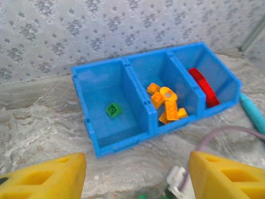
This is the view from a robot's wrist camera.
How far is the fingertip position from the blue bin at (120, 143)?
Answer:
31.3 cm.
